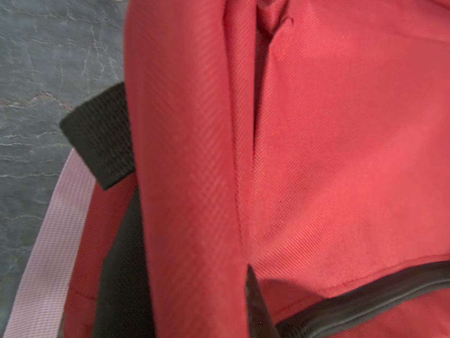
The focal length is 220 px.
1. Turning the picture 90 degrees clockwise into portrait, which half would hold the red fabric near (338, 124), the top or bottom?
Bottom
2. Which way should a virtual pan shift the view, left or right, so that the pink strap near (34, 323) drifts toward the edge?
Right
